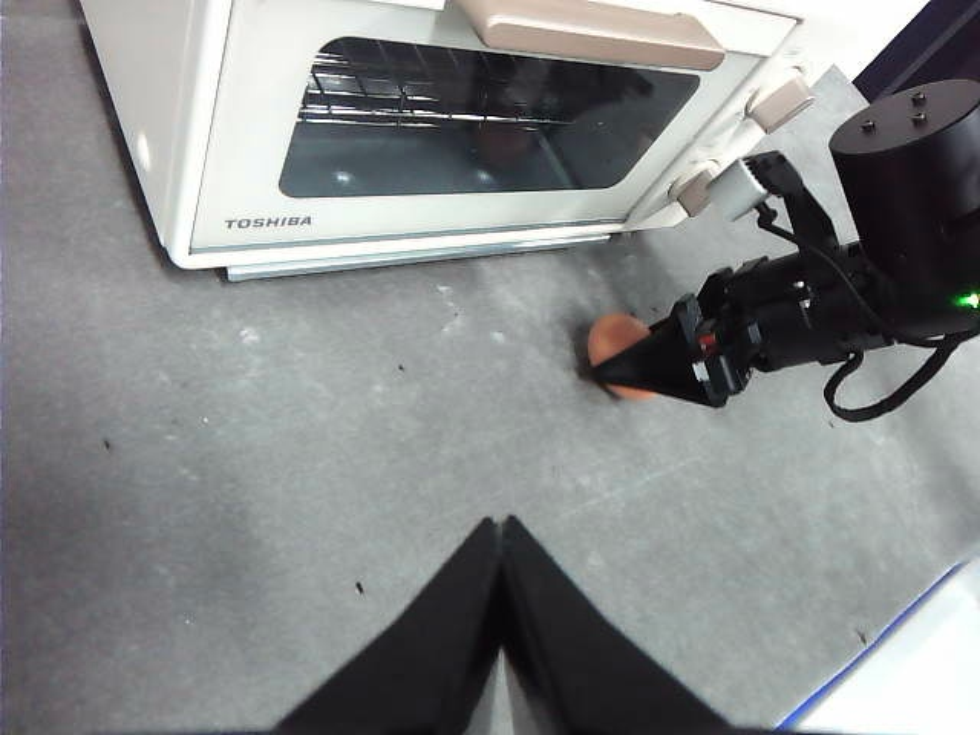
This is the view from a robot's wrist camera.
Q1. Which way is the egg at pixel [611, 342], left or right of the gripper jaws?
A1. right

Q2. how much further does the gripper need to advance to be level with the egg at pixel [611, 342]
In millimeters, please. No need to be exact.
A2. 311 mm

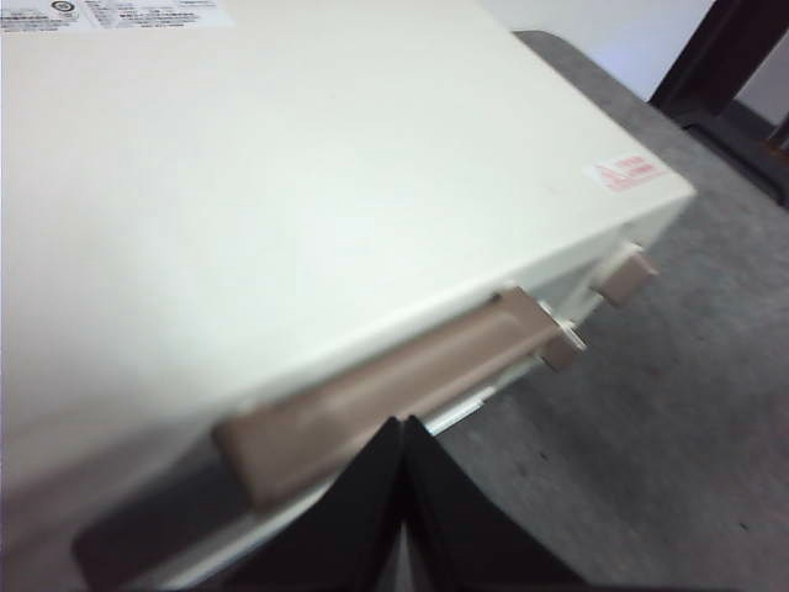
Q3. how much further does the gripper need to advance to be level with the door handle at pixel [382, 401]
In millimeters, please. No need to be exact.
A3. 51 mm

